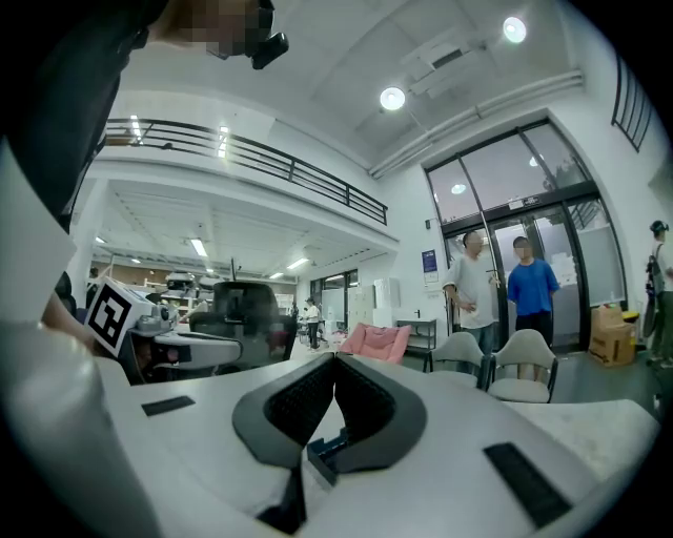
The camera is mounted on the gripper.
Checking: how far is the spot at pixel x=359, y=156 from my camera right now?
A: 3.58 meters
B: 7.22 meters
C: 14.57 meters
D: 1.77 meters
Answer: A: 3.58 meters
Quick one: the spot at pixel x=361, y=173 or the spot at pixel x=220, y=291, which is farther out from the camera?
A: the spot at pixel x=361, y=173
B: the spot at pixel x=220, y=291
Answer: A: the spot at pixel x=361, y=173
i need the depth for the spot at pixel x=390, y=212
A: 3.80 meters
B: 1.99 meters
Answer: A: 3.80 meters
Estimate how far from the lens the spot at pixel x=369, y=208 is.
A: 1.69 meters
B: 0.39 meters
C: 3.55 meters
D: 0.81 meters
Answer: C: 3.55 meters
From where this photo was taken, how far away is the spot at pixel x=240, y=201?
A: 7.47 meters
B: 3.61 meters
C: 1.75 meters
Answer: C: 1.75 meters
